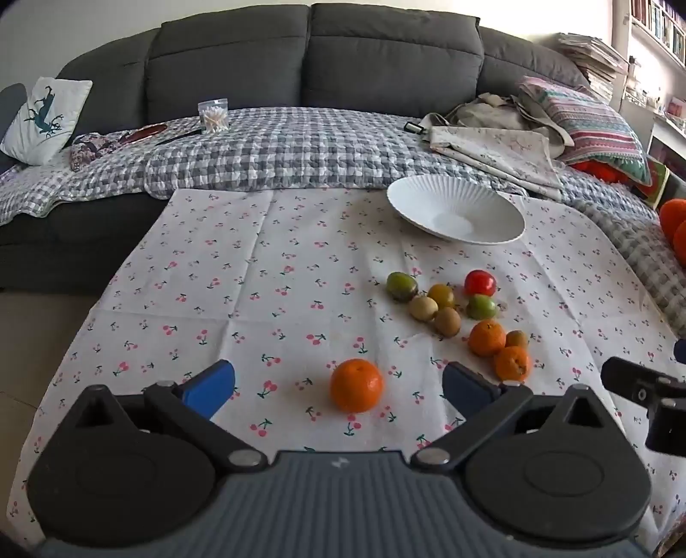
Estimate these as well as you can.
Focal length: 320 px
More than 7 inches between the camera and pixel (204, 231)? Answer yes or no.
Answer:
Yes
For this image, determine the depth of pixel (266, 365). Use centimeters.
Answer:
Looks like 27.1 centimeters.
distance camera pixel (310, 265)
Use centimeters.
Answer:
38.3 centimeters or so.
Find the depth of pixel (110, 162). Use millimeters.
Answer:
Somewhere near 556 millimeters.
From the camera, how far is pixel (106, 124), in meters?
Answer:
It's 0.829 meters away.
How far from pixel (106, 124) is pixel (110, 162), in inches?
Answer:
Just about 21.0 inches.
